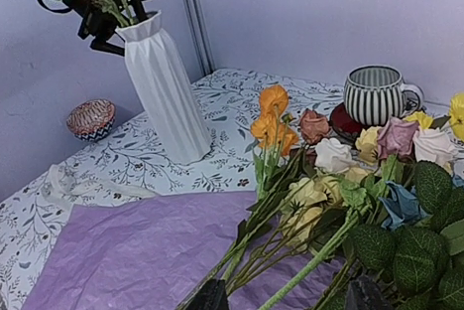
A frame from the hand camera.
Where does the white vase at (156, 67) sit laterally compared with the fingertips? Report lengths in inches. Number only. Count right as positive. -6.9
How far must I push the gripper forward so the fingertips line up with the white vase at (156, 67)? Report lengths in inches. Number only. 14.7
Should you shift left or right to be lined up with the grey striped mug at (374, 88)? right
